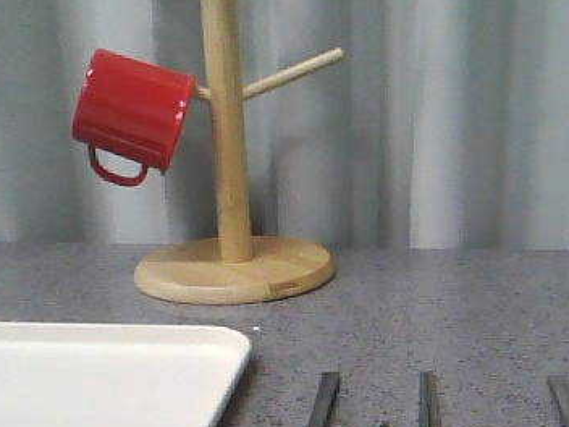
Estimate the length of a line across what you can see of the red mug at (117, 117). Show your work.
True size ≈ 6.8 cm
Endpoints: (76, 105), (178, 137)
Apparent size = √((178 − 76)² + (137 − 105)²) = 107 px
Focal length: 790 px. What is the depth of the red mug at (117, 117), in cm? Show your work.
Distance from the camera = focal length × true size ÷ apparent size = 790 × 6.8 ÷ 107 = 50.2 cm
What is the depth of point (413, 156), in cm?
66.5
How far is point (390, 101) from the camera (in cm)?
65.7
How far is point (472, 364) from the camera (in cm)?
44.8
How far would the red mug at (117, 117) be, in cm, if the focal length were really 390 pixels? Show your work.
Distance from the camera = focal length × true size ÷ apparent size = 390 × 6.8 ÷ 107 = 24.8 cm
